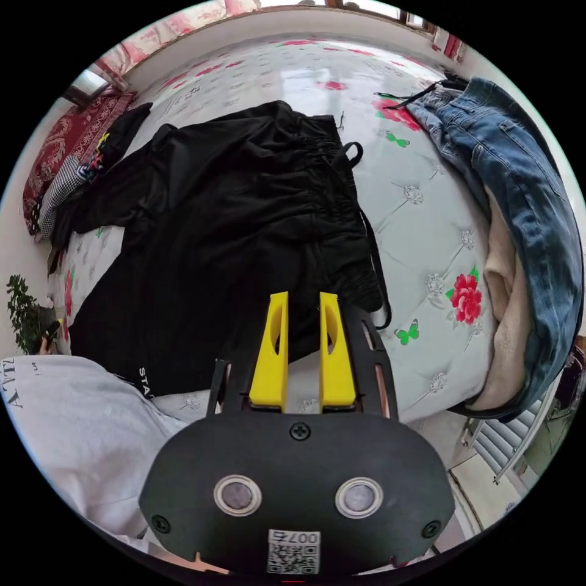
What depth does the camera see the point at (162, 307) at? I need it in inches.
11.2 in

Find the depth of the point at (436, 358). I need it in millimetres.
243 mm

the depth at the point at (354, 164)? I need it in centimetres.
26.1 cm

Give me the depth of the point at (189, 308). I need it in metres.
0.272 m

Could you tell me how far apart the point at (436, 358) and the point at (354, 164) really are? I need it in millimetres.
402 mm

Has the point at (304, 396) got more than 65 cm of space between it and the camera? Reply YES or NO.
NO

